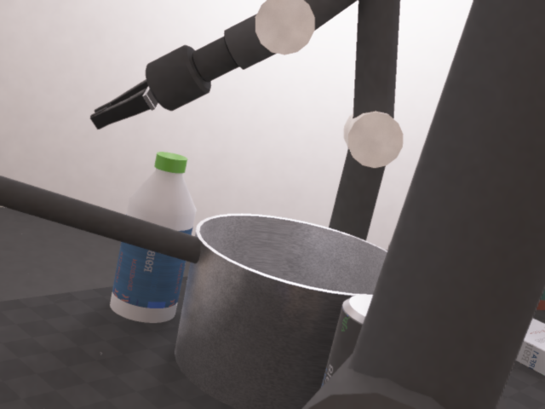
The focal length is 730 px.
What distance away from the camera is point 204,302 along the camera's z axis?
0.60 meters

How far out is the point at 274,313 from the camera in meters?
0.56

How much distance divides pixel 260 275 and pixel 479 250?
0.30m

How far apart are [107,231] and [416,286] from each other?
34.4 centimetres

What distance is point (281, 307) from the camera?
0.56 meters

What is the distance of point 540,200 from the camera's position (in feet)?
0.88

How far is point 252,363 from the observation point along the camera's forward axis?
573 millimetres

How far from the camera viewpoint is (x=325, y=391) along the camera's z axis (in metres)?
0.31

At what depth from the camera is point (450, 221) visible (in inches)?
10.98

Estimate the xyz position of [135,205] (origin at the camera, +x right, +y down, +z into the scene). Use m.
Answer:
(-0.128, 0.001, 0.686)

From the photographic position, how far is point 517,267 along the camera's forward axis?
0.907ft

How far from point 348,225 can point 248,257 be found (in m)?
0.25

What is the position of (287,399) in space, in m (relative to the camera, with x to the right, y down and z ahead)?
(0.012, 0.153, 0.575)

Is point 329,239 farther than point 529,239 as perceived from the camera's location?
Yes

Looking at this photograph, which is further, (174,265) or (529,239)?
(174,265)

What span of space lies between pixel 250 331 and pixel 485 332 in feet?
1.01
